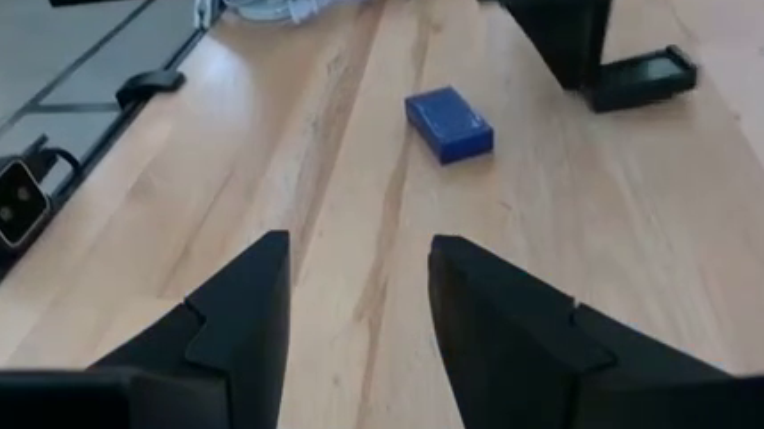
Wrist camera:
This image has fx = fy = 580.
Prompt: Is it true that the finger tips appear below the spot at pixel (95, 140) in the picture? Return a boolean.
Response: true

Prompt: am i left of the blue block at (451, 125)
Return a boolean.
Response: true

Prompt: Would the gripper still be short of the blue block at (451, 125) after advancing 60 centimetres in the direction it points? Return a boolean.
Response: false

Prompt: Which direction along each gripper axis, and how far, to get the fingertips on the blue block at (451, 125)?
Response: 8.3 centimetres to the right; 5.4 centimetres down; 24.5 centimetres forward

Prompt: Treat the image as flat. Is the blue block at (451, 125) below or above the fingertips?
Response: above

